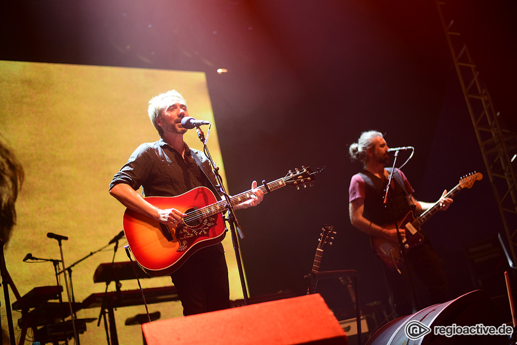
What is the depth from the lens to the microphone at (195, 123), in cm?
290.0
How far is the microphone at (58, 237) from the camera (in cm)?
386.5
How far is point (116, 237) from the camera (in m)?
4.277
